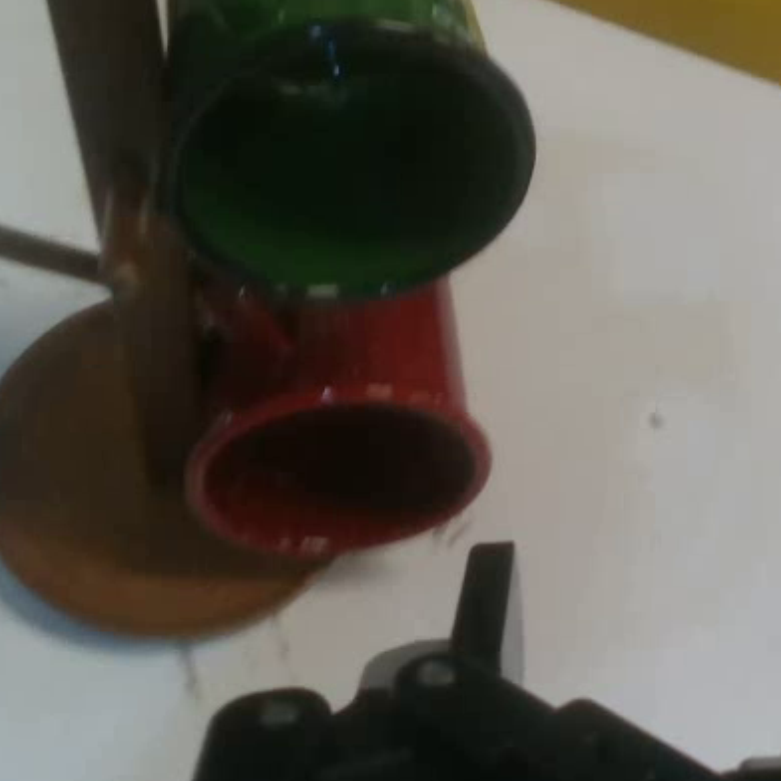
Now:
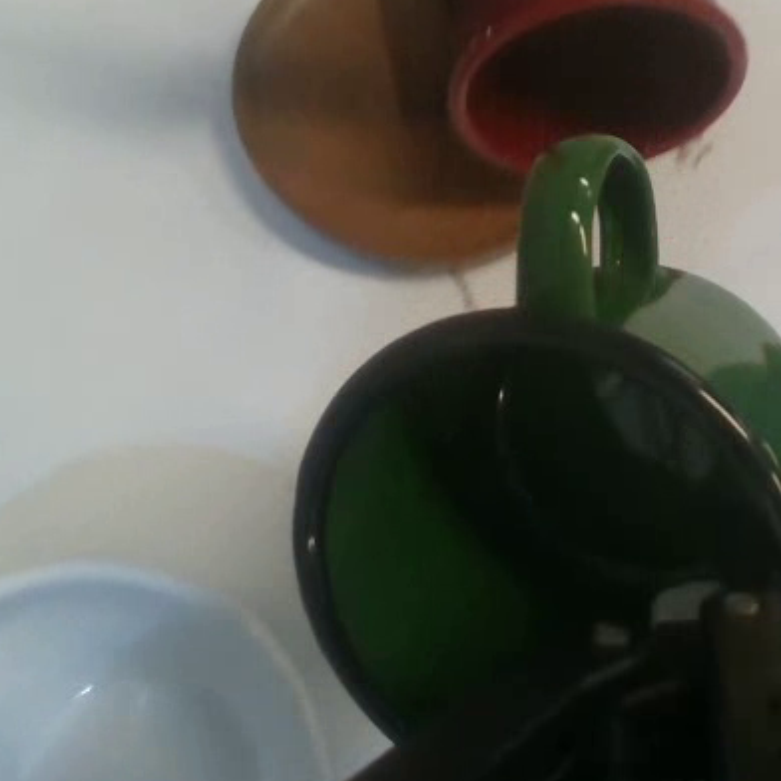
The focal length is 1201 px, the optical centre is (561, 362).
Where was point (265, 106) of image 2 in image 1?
[3, 462]
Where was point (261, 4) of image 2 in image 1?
[18, 360]
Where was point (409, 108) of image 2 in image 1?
[157, 474]
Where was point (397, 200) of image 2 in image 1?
[130, 568]
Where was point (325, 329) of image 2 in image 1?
[28, 708]
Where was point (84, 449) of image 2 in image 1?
out of view
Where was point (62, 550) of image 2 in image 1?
out of view
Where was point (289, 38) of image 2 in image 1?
[42, 395]
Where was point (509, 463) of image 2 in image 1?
out of view
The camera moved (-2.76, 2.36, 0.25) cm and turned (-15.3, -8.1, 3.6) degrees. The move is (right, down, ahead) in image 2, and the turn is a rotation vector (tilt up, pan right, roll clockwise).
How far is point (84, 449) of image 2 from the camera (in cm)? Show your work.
In image 1: out of view, so can't triangulate
Depth by eye: about 44.0 cm
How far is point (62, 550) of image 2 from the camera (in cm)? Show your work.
In image 1: out of view, so can't triangulate
Depth by eye: about 43.0 cm
